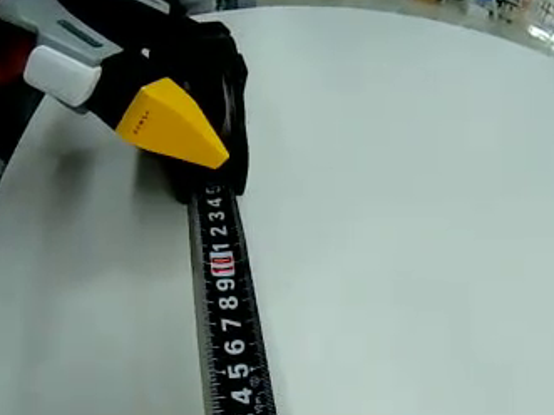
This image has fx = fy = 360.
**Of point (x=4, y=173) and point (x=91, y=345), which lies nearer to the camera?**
Point (x=91, y=345)

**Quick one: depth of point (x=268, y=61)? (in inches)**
12.5 inches

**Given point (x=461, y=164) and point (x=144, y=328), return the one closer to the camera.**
Point (x=144, y=328)

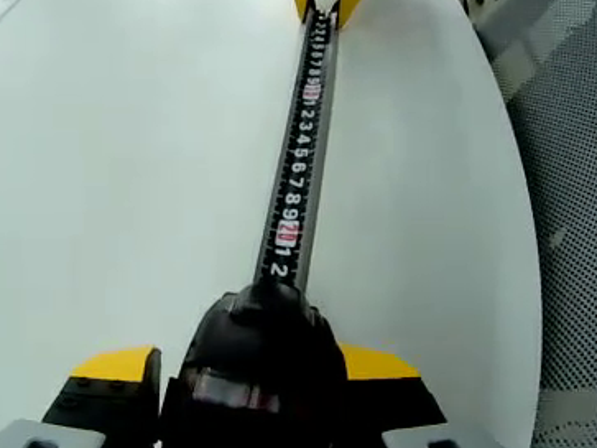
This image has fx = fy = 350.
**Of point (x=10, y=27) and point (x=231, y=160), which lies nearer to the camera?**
Point (x=231, y=160)

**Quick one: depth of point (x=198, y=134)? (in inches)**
8.4 inches

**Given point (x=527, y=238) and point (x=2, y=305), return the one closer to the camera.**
Point (x=2, y=305)

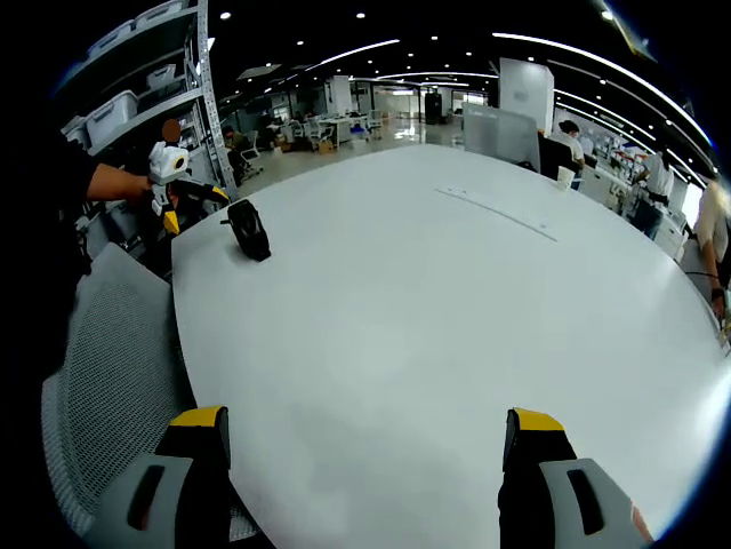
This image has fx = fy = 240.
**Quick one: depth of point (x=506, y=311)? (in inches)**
9.7 inches

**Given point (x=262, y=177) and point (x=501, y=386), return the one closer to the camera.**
Point (x=501, y=386)

